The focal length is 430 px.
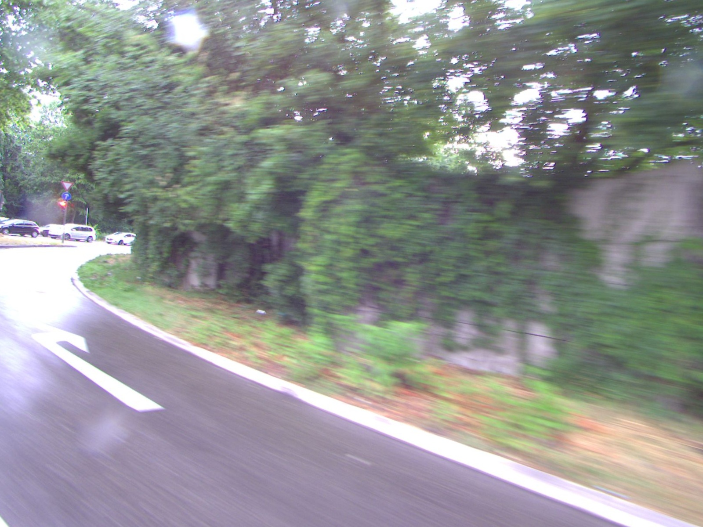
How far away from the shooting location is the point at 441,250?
7.69m

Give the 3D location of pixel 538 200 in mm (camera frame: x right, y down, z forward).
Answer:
(3021, -984, 6988)

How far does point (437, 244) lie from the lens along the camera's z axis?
7851 millimetres

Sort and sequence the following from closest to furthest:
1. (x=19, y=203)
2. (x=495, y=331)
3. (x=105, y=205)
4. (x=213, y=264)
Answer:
1. (x=495, y=331)
2. (x=213, y=264)
3. (x=105, y=205)
4. (x=19, y=203)

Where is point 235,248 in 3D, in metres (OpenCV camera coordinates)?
(-3.19, -0.39, 12.05)

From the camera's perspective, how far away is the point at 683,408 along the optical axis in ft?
17.6

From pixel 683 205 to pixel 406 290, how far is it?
159 inches

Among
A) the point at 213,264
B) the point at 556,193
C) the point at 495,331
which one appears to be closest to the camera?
the point at 556,193

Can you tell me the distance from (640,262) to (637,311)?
78 cm

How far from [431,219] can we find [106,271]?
15586 millimetres

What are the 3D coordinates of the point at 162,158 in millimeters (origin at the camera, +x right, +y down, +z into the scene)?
(-4138, -2211, 9602)

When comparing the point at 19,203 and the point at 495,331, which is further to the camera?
the point at 19,203

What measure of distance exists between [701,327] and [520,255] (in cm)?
267

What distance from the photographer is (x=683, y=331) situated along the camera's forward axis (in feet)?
16.7

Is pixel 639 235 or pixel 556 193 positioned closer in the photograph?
pixel 639 235

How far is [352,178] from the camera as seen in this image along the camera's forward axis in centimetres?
714

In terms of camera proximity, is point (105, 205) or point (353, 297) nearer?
point (353, 297)

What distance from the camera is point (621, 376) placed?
5.58 metres

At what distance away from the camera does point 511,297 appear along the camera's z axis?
716 cm

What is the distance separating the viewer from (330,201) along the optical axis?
710cm

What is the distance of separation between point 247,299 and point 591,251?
915cm

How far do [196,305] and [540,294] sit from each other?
8.28 meters

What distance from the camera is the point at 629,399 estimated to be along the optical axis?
5.37 metres
